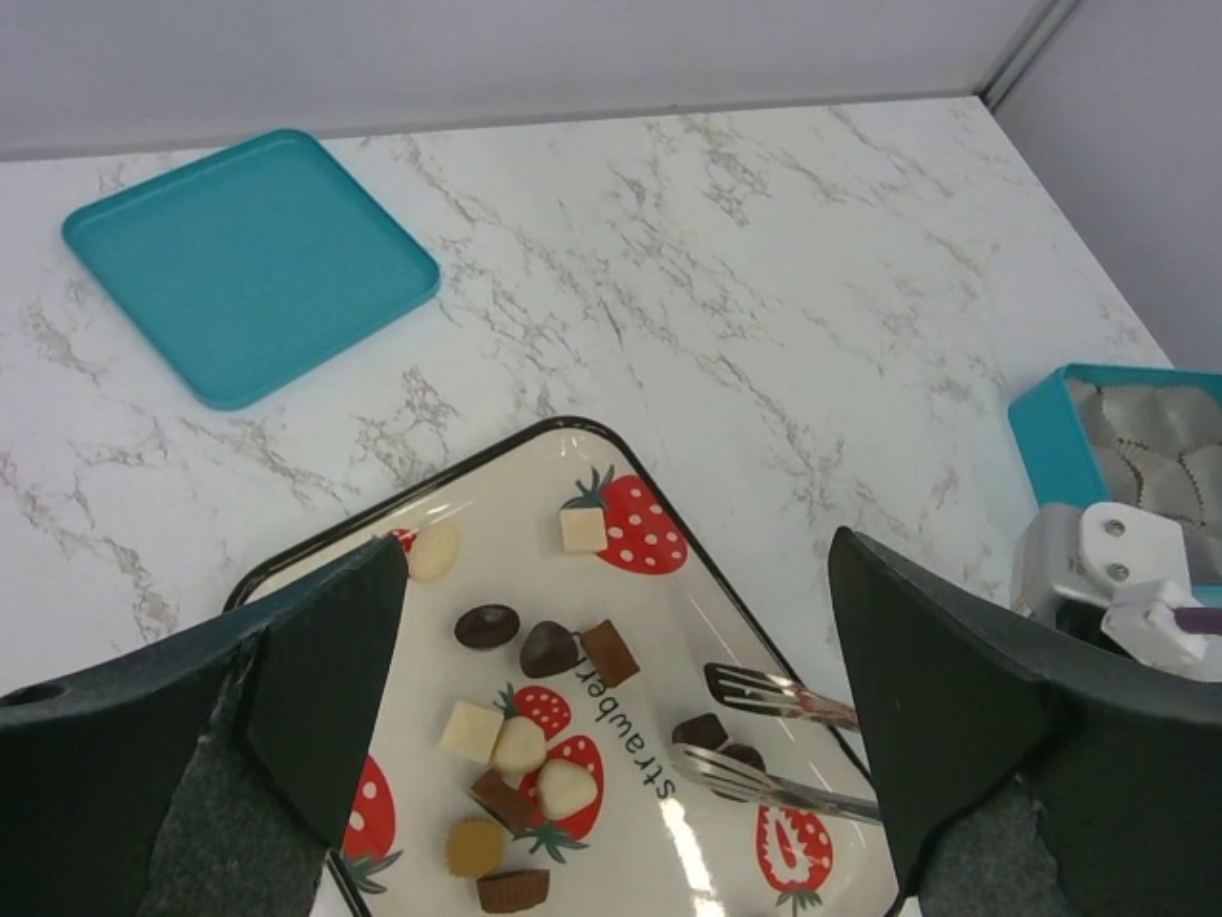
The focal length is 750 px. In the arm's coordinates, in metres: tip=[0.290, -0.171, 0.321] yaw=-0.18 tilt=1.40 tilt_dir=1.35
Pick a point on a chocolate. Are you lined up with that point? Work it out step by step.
Chocolate: pixel (608, 654)
Spot straight below the gripper: (502, 758)
Gap right in the image: about 0.057 m
Gap up in the image: about 0.058 m
Image right, in the arm's axes = (cos(yaw), sin(yaw)) = (cos(-0.18), sin(-0.18)) = (0.984, -0.179)
Image up, in the arm's axes = (-sin(yaw), cos(yaw)) = (0.179, 0.984)
Move = gap right * image right + gap up * image up = 0.057 * (0.984, -0.179) + 0.058 * (0.179, 0.984) = (0.066, 0.047) m
Target = tip + move = (0.290, -0.171) + (0.066, 0.047) = (0.356, -0.124) m
Distance to move = sqrt(0.066^2 + 0.047^2) = 0.081 m
Lined up (within 0.02 m)? 0.081 >= 0.02, so no
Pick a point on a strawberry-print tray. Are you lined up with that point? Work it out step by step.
Strawberry-print tray: pixel (663, 849)
Spot straight below the gripper: (502, 758)
Gap right in the image: about 0.092 m
Gap up in the image: about -0.043 m
Image right, in the arm's axes = (cos(yaw), sin(yaw)) = (cos(-0.18), sin(-0.18)) = (0.984, -0.179)
Image up, in the arm's axes = (-sin(yaw), cos(yaw)) = (0.179, 0.984)
Move = gap right * image right + gap up * image up = 0.092 * (0.984, -0.179) + (-0.043) * (0.179, 0.984) = (0.083, -0.059) m
Target = tip + move = (0.290, -0.171) + (0.083, -0.059) = (0.373, -0.230) m
Distance to move = sqrt(0.083^2 + (-0.059)^2) = 0.102 m
Lined up (within 0.02 m)? 0.102 >= 0.02, so no
